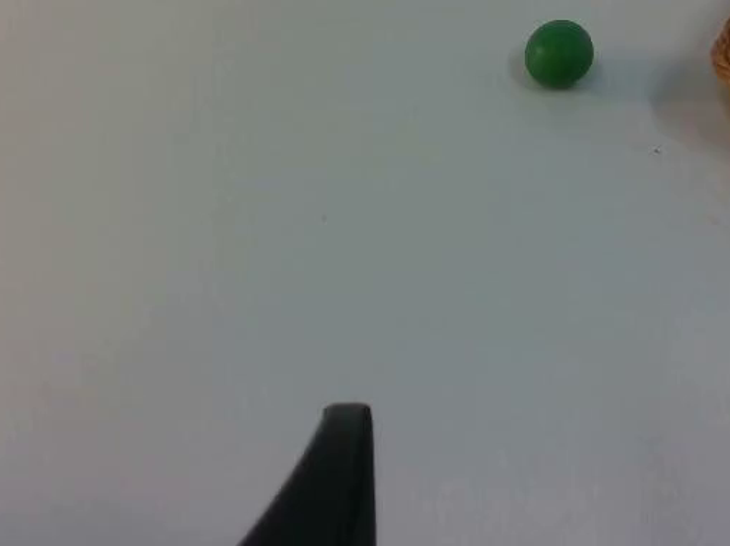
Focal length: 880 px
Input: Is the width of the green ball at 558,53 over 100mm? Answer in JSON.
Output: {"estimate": false}
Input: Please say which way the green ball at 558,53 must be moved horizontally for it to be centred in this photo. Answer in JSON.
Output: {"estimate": "left"}
